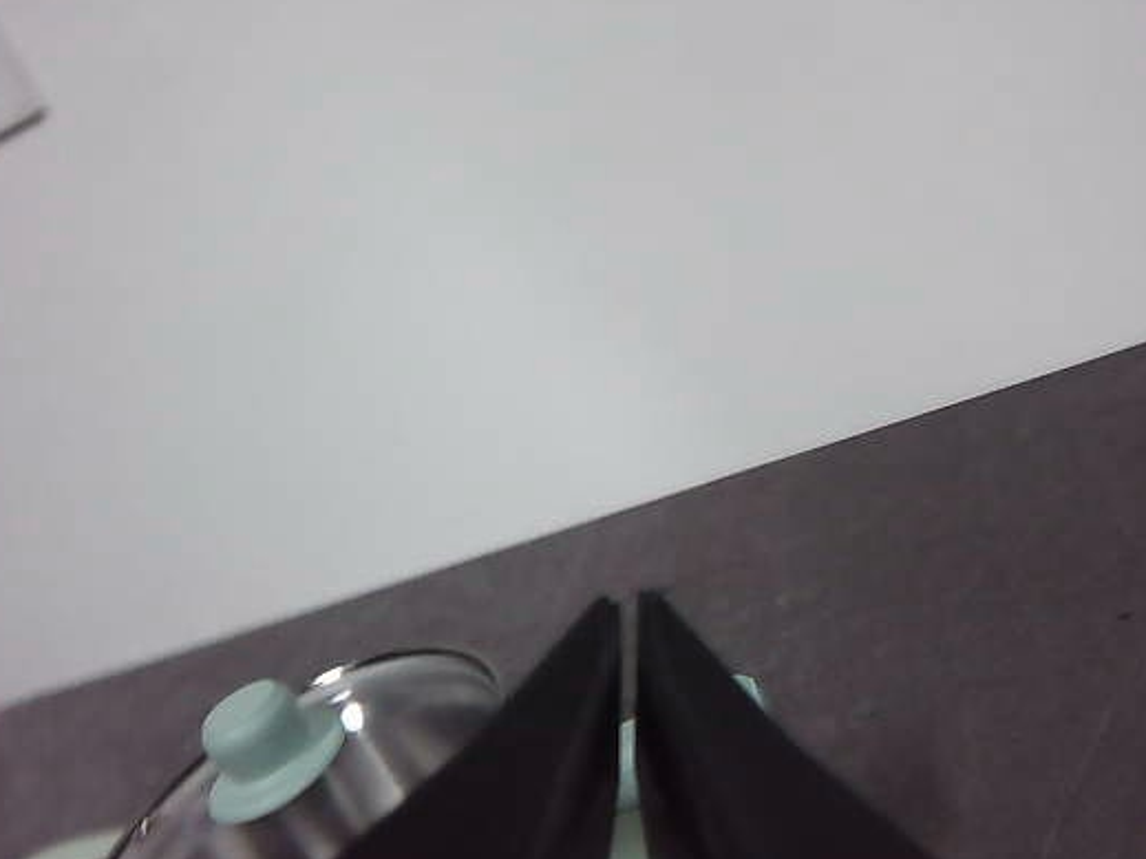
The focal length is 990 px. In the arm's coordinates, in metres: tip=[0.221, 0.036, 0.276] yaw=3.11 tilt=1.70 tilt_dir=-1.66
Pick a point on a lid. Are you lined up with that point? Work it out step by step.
Lid: pixel (308, 769)
Going straight down, the gripper lands: below the picture
Error right in the picture ~ -0.156 m
Error up in the picture ~ 0.183 m
Picture right, in the arm's axes = (cos(yaw), sin(yaw)) = (cos(3.11), sin(3.11)) = (-1.000, 0.032)
Picture up, in the arm's axes = (-sin(yaw), cos(yaw)) = (-0.032, -1.000)
Move = error right * picture right + error up * picture up = -0.156 * (-1.000, 0.032) + 0.183 * (-0.032, -1.000) = (0.150, -0.188) m
Goal = tip + move = (0.221, 0.036) + (0.150, -0.188) = (0.371, -0.152) m
Distance to move = sqrt(0.150**2 + (-0.188)**2) = 0.241 m
Lined up (within 0.02 m)? 0.241 >= 0.02, so no
